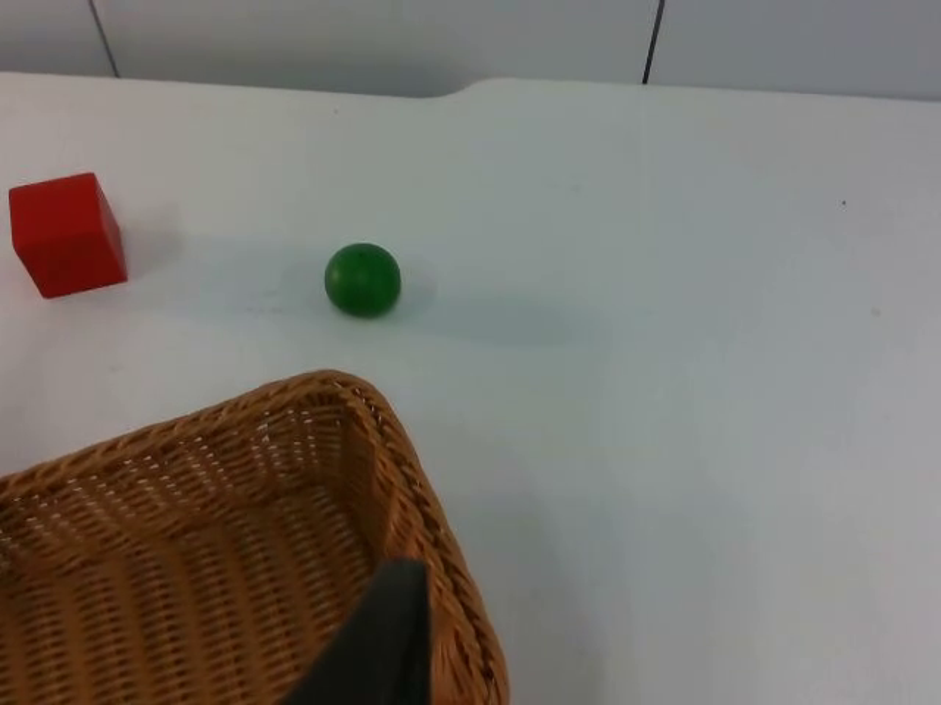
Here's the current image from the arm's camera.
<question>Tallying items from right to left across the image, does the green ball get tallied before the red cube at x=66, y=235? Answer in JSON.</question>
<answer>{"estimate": "yes"}</answer>
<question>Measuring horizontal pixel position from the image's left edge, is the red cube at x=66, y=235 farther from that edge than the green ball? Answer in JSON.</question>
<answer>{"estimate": "no"}</answer>
